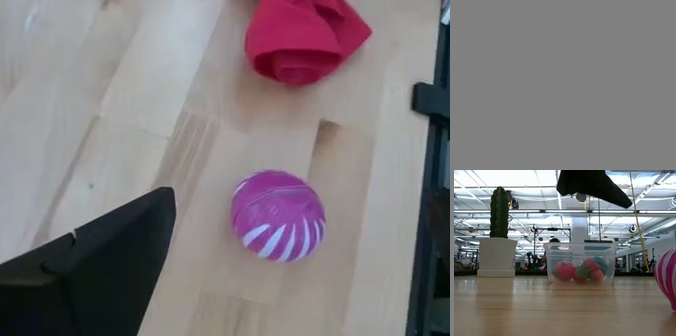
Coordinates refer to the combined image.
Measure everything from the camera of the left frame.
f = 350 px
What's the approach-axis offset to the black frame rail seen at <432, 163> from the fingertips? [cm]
Counting only the direction the gripper points, the black frame rail seen at <432, 163> is ahead of the jaw tips by 15.7cm.

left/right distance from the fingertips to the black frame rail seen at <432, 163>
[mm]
To line the gripper up with the black frame rail seen at <432, 163>, it needs to move 115mm to the right.

